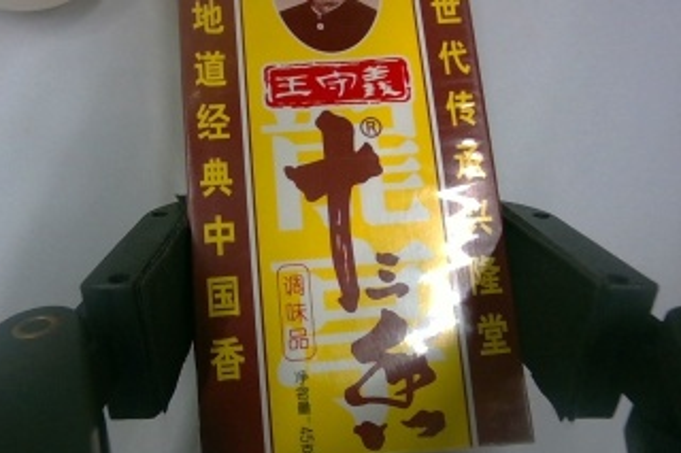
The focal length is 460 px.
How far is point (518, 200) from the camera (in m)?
0.12
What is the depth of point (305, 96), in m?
0.08
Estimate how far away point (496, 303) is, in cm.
8.0
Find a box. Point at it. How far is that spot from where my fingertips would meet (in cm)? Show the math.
Where the fingertips would meet: at (335, 235), depth: about 10.8 cm
Box: at (360, 366), depth: about 8.3 cm
Ahead = object depth - fingertip depth = 8.3 - 10.8 = -2.5 cm
Right of the fingertips: about 0.3 cm
Down from the fingertips: about 2.5 cm
Distance = sqrt(ahead^2 + right^2 + down^2) = sqrt((-2.5)^2 + 0.3^2 + 2.5^2) = 3.5 cm
